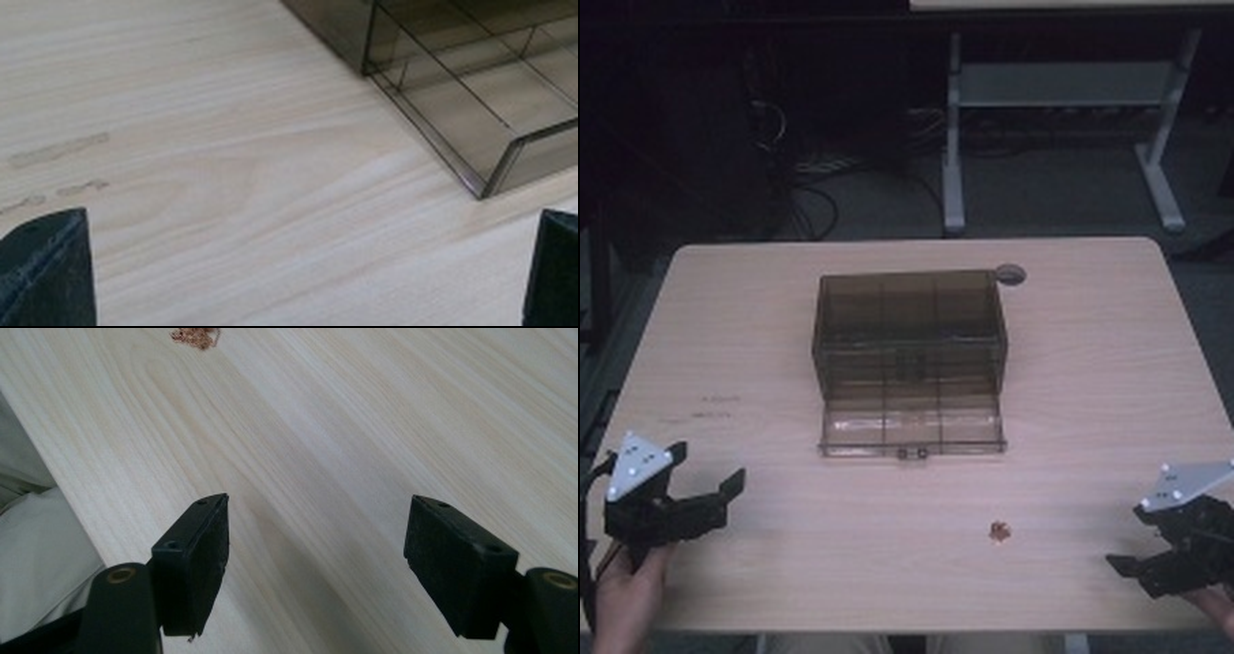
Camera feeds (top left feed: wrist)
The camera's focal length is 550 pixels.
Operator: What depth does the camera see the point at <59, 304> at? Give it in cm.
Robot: 8.0cm from the camera.
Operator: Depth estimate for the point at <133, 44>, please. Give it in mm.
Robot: Around 272mm.
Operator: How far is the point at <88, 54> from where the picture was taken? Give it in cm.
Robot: It's about 26.4cm away.
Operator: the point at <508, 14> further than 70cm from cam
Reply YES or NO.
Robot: NO
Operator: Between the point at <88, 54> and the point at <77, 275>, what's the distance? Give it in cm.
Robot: Approximately 20.1cm.
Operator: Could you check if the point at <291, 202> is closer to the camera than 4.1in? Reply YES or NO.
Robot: NO
